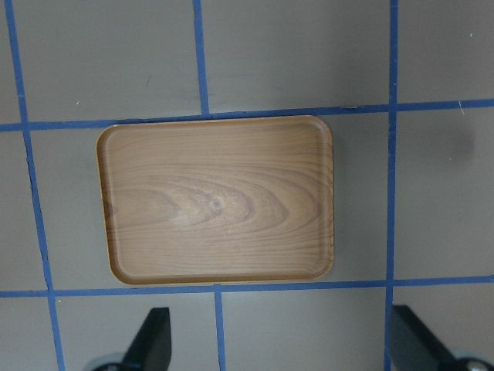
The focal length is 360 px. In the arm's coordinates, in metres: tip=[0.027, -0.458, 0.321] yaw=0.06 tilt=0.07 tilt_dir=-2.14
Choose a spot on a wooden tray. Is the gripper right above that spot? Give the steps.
Wooden tray: pixel (224, 200)
Spot straight below the gripper: (267, 191)
Gap right in the picture ≈ -0.059 m
Gap up in the picture ≈ -0.012 m
Picture right, in the arm's axes = (cos(yaw), sin(yaw)) = (cos(0.06), sin(0.06)) = (0.998, 0.060)
Picture up, in the arm's axes = (-sin(yaw), cos(yaw)) = (-0.060, 0.998)
Move = gap right × picture right + gap up × picture up = -0.059 × (0.998, 0.060) + (-0.012) × (-0.060, 0.998) = (-0.058, -0.016) m
New position = tip + move = (0.027, -0.458) + (-0.058, -0.016) = (-0.031, -0.474) m
Length of the move = √((-0.058)² + (-0.016)²) = 0.060 m
Lined up (within 0.02 m)? 0.060 ≥ 0.02, so no
